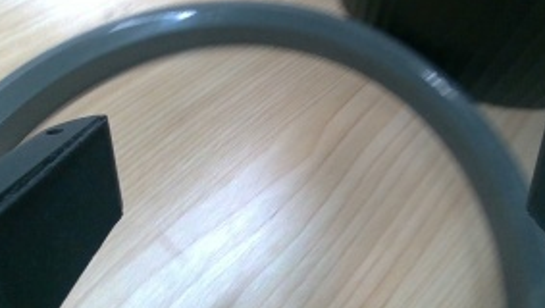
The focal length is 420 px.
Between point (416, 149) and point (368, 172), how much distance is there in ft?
0.093

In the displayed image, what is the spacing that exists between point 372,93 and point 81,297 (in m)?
0.161

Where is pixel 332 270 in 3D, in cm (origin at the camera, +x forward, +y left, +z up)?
(17.3, -2.5, -4.8)

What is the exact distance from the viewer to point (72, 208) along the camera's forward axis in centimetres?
7.2

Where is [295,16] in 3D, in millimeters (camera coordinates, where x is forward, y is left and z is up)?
(223, -13, 75)

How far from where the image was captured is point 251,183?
0.190 metres

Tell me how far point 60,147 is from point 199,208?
0.379 ft

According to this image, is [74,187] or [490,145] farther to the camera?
[490,145]

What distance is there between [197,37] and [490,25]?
0.144 meters

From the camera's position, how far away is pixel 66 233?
7.1cm

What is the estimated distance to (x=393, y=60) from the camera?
20.9 centimetres

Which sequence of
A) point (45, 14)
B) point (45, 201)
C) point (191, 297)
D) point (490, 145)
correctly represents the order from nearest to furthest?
point (45, 201), point (191, 297), point (490, 145), point (45, 14)

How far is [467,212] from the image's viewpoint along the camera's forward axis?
0.185 meters

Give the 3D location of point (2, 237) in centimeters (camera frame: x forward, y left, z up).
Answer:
(5.8, 3.6, -1.1)

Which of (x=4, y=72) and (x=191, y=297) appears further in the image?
(x=4, y=72)

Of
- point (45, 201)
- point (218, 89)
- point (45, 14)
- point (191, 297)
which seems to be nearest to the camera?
point (45, 201)

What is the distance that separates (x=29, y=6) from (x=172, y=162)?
13.3 cm

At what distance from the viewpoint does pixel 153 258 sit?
0.174 meters

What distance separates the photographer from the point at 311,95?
0.701 ft

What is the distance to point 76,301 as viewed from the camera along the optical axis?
6.56 inches

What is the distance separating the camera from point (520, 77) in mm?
192

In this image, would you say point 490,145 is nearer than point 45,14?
Yes

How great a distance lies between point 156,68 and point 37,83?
55 millimetres
